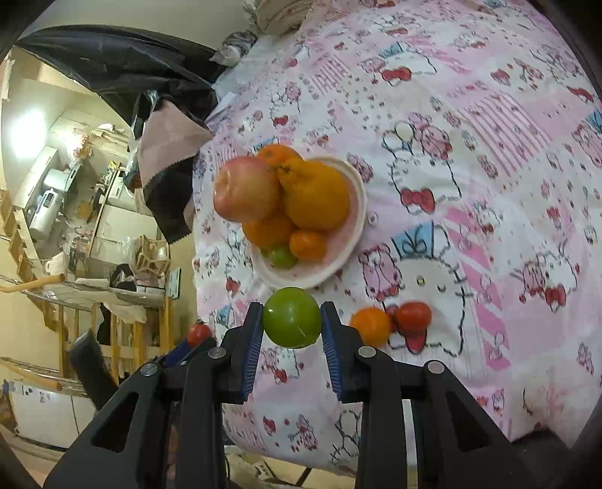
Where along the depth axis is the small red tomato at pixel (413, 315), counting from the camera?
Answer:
18.5 centimetres
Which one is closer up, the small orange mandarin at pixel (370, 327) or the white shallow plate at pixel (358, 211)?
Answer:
the small orange mandarin
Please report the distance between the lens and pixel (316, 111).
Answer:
37.7 centimetres
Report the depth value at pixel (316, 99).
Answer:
38.4 centimetres
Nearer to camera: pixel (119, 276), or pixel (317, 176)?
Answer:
pixel (317, 176)
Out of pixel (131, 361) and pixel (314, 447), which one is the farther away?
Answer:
pixel (131, 361)
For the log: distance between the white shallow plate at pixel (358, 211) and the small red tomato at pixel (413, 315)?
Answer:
13.4 centimetres
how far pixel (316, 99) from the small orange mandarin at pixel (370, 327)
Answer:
41.1 centimetres
